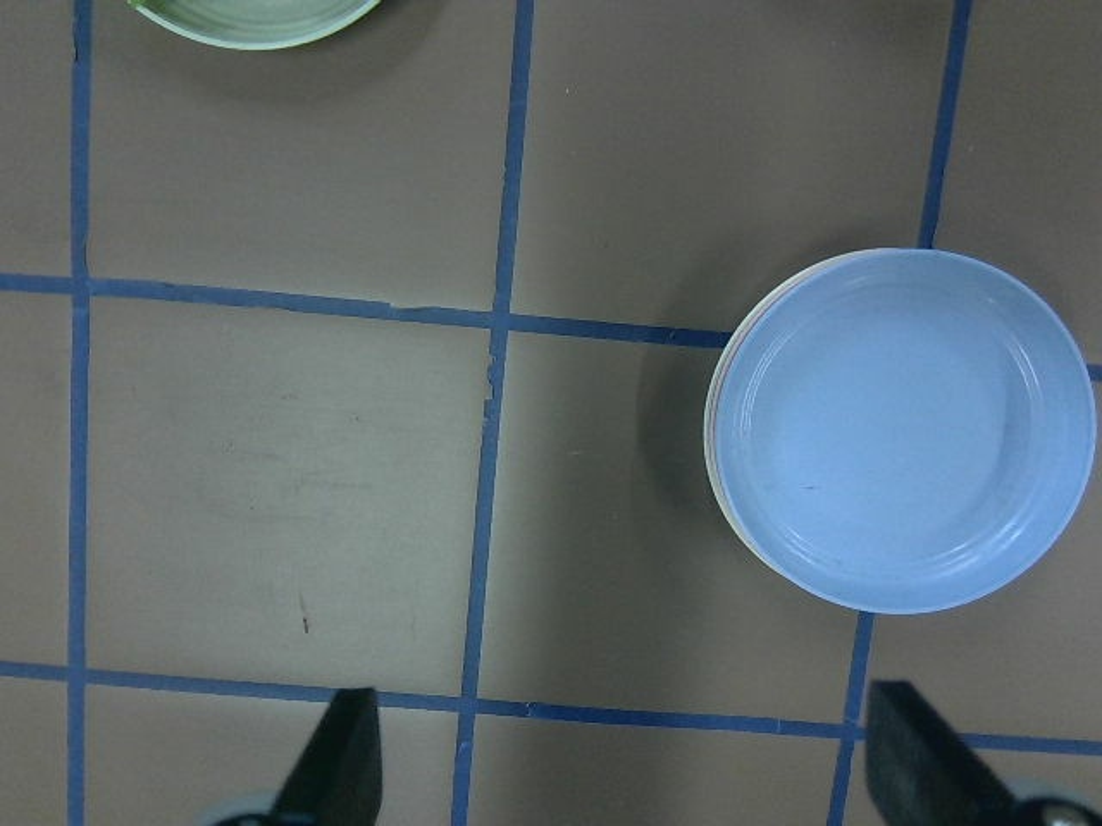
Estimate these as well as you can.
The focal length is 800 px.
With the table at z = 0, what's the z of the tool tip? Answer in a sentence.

The tool tip's height over the table is 12.6 inches.

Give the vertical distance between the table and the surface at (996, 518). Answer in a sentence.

The surface at (996, 518) is 0.6 inches above the table.

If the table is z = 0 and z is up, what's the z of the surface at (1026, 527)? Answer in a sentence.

The surface at (1026, 527) is 0.9 inches above the table.

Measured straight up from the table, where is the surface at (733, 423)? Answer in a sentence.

The surface at (733, 423) is 0.7 inches above the table.

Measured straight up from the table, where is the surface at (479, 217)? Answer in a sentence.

Relative to the table, the height of the surface at (479, 217) is 0.0 inches.

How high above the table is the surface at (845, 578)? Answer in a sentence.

Measured up from the table, the surface at (845, 578) is at 0.8 inches.

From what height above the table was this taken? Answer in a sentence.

The camera is 18.5 inches above the table.

